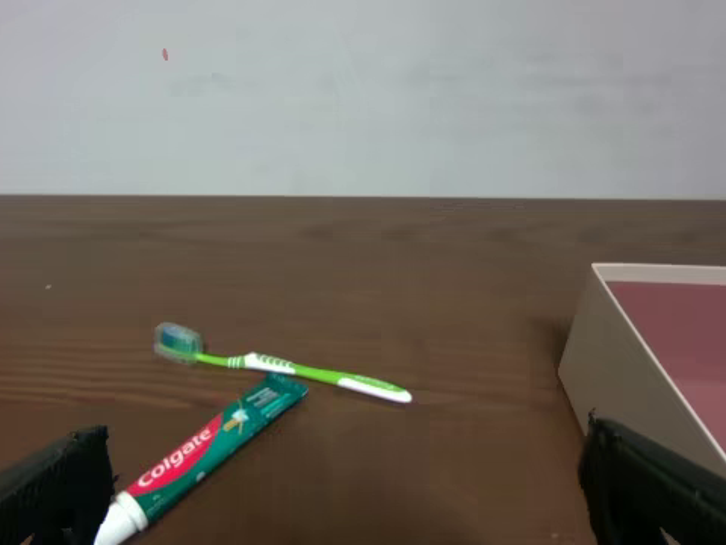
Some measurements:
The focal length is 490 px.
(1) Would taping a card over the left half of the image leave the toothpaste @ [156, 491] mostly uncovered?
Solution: no
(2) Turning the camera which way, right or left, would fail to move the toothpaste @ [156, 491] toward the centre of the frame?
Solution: right
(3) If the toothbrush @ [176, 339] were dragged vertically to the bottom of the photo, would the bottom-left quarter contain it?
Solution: yes
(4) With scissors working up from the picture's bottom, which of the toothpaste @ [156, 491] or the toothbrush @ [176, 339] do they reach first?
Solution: the toothpaste
